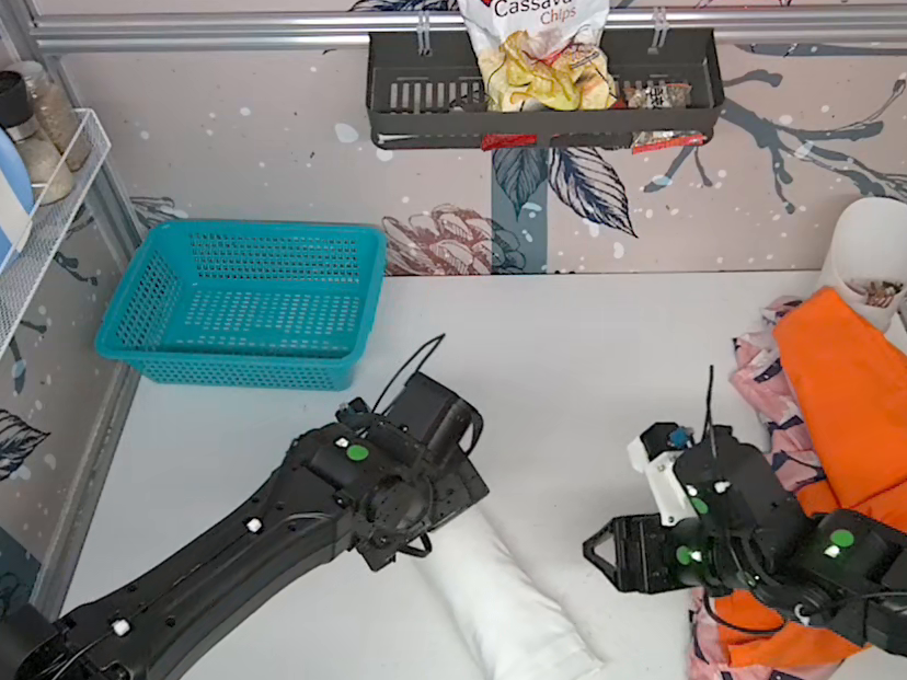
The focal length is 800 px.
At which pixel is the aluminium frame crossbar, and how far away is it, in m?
(42, 23), 0.940 m
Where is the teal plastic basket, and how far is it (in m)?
(277, 306), 1.214 m
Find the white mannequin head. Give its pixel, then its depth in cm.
(876, 248), 112.3 cm
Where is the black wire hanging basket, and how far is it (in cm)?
(427, 88), 95.9 cm
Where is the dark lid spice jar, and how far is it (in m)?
(2, 92), 0.805 m
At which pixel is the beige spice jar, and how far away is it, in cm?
(56, 149), 86.9 cm
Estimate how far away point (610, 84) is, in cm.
89.8
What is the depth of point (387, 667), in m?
0.867
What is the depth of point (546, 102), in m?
0.880
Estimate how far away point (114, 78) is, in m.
1.014
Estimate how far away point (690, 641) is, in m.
0.870
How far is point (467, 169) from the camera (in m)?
1.160
